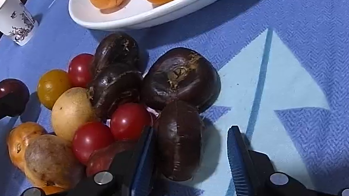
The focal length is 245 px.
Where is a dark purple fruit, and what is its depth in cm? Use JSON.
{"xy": [179, 145], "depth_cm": 10.8}
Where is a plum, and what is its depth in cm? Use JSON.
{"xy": [9, 87], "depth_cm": 19.6}
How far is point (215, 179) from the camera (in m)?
0.122
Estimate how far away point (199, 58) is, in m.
0.151
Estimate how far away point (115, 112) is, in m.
0.145
